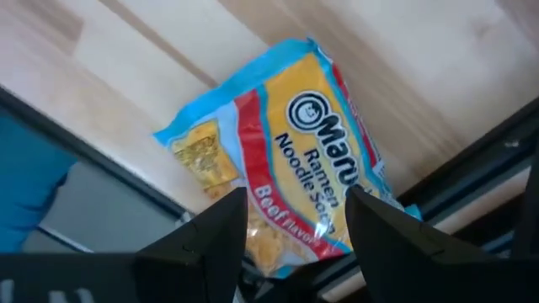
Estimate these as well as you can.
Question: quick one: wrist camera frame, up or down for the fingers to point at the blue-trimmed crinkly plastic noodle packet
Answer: up

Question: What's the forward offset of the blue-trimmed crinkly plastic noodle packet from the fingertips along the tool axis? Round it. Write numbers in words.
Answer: five centimetres

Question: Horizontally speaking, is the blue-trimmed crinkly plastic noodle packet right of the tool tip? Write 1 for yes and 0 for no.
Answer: 0

